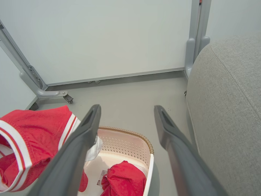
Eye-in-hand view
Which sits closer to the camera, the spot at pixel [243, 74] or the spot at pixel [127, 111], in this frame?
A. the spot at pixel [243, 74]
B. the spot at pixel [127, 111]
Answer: A.
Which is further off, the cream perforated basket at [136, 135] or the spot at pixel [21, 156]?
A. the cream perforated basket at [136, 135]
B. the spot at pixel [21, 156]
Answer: A.
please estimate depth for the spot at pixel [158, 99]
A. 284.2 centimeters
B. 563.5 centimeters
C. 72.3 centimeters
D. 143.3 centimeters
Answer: C.
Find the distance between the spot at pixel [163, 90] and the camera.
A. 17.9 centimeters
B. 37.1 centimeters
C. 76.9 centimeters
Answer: C.
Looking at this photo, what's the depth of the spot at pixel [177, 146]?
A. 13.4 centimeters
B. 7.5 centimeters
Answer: B.
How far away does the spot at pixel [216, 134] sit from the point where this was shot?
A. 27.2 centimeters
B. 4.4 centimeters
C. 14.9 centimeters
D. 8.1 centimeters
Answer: A.
